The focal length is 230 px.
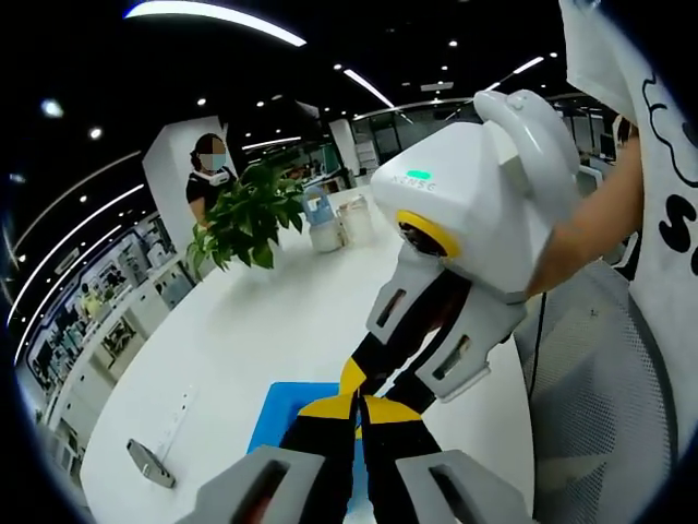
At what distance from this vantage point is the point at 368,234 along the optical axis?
66.1 centimetres

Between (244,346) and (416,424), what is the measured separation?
46.1 cm

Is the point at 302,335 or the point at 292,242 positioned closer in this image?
the point at 302,335

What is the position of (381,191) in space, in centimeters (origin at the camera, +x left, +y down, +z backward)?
(-0.8, -3.4, -8.3)

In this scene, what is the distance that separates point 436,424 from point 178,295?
3.587 m

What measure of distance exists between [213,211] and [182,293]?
304.8cm

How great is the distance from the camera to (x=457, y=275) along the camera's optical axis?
0.121m

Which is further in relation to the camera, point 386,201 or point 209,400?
point 209,400

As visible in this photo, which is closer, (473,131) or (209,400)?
(473,131)

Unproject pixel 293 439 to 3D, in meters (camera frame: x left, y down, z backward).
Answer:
(0.022, 0.052, -0.060)

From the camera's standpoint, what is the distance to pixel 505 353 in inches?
10.51

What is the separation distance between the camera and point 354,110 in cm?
435.1

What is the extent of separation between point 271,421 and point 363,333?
0.692 feet

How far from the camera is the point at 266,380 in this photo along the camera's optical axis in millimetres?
348

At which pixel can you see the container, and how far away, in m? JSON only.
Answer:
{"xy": [286, 413], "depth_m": 0.273}

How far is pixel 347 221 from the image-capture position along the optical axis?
2.088ft

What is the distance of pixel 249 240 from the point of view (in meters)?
0.534

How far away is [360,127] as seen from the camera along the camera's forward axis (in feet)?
15.175
